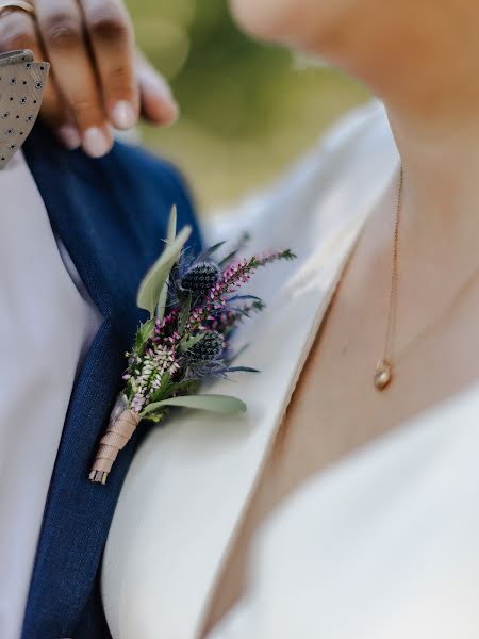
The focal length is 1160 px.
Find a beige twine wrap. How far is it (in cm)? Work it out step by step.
Location: (113, 444)
Edges: (93, 480), (132, 410)
Span in the image = √((132 − 93)² + (480 − 410)²) = 80 px
Actual span ≈ 3.3 cm
Depth = focal length × actual span ÷ span in the image = 1160 × 3.3 ÷ 80 = 47.9 cm
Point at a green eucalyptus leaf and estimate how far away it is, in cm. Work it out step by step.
Location: (201, 404)
Edges: (145, 408), (245, 404)
Span in the image = √((245 − 145)² + (408 − 404)²) = 100 px
Actual span ≈ 4.1 cm
Depth = focal length × actual span ÷ span in the image = 1160 × 4.1 ÷ 100 = 47.6 cm
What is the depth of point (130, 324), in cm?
51.0
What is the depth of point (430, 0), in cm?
42.4
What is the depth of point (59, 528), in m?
0.47
